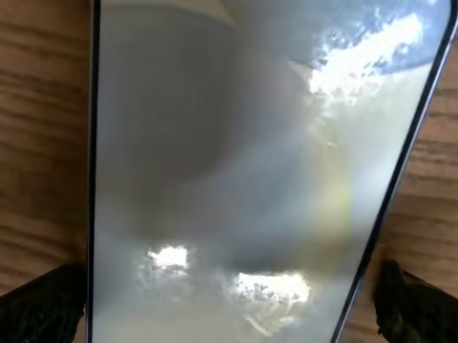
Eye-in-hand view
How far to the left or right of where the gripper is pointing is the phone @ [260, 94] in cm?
right by 0.7
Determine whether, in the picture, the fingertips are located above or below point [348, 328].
above
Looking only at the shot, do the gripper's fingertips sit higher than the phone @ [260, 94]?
no
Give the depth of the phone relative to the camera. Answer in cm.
7.5
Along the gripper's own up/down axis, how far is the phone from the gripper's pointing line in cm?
up by 5.6
